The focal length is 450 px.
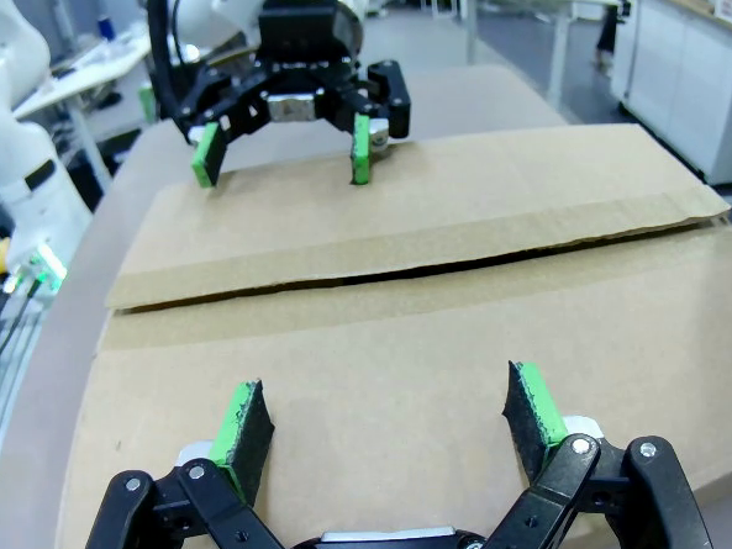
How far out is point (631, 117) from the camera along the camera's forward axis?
2177mm

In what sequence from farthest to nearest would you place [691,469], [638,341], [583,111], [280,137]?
[583,111] → [280,137] → [638,341] → [691,469]

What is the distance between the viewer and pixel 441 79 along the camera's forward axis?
635 millimetres

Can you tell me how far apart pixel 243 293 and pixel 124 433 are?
0.276 ft

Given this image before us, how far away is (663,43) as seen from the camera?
63.87 inches

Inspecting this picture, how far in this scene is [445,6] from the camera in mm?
3734

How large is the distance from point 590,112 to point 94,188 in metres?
2.547

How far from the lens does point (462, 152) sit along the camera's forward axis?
265 millimetres

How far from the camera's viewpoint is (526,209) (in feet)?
0.719

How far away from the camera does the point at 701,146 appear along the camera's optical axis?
1.627 metres

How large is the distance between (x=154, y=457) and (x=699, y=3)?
239.0 cm

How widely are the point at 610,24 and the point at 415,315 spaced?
3.280 metres

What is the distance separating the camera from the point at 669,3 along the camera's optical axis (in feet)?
4.760

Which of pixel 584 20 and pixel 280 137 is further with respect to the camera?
pixel 584 20

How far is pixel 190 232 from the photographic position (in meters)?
0.239

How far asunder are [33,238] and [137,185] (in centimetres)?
21.3

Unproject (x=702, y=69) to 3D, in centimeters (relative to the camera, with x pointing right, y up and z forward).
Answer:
(147.5, 90.7, 143.4)

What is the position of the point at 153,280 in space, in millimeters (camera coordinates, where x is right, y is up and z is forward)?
(-108, -3, 212)

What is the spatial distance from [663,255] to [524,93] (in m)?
0.466

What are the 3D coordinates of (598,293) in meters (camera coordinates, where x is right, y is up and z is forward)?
(0.097, -0.008, 0.172)

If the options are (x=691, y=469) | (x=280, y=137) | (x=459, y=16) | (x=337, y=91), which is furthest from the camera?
(x=459, y=16)

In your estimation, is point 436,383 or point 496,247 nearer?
point 436,383

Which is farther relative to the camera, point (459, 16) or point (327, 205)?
point (459, 16)
